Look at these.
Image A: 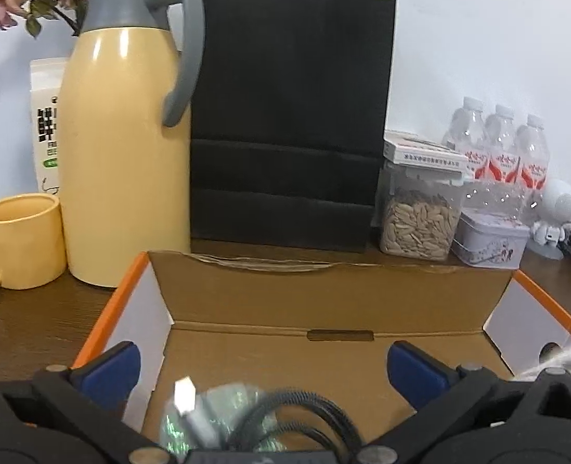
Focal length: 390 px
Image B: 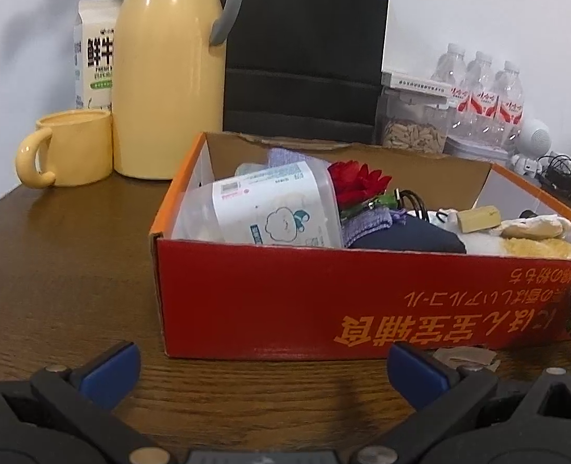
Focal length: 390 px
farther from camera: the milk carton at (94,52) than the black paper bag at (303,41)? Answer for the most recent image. No.
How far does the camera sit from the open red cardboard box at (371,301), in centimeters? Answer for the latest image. 18.0 cm.
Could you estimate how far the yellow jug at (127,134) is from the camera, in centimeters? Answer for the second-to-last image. 31.1 cm.
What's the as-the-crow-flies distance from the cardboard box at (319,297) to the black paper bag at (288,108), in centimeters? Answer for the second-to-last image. 24.4 cm.
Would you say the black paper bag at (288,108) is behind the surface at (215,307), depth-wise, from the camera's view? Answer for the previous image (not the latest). Yes.
